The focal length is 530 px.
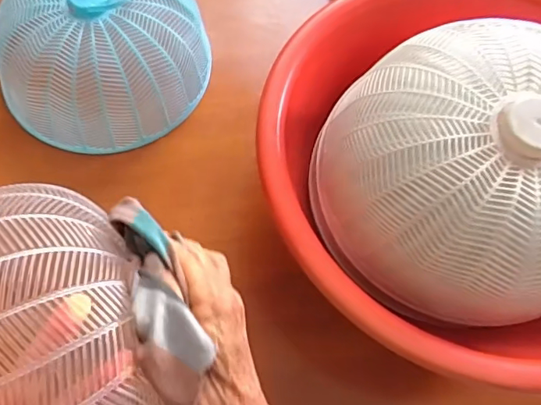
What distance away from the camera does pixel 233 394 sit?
29.5 cm

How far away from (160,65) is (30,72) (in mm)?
129

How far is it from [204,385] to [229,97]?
0.375 metres

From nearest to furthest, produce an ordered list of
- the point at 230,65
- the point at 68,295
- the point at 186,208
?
the point at 68,295 → the point at 186,208 → the point at 230,65

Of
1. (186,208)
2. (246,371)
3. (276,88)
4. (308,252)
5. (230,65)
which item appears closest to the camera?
(246,371)

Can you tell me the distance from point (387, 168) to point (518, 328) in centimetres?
17.7

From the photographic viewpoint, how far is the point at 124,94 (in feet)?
1.626

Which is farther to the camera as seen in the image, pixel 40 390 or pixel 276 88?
pixel 276 88

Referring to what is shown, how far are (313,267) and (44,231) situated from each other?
21.0cm

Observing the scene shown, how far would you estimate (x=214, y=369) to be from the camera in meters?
0.293

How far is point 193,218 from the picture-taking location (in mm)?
546

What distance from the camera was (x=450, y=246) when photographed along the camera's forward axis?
38.5 cm

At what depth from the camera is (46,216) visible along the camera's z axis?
303 mm

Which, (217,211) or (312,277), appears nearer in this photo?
(312,277)

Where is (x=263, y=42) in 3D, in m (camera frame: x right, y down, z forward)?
(-0.010, -0.193, 0.632)

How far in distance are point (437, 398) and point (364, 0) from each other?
35.1cm

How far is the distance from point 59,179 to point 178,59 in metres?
0.180

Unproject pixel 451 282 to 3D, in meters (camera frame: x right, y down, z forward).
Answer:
(0.126, 0.056, 0.408)

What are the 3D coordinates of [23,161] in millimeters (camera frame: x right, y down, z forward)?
(-272, -44, 547)

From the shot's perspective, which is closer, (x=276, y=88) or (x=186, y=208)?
(x=276, y=88)

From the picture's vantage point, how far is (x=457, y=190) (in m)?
0.379

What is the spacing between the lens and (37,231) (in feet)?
0.952

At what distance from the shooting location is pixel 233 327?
308 mm
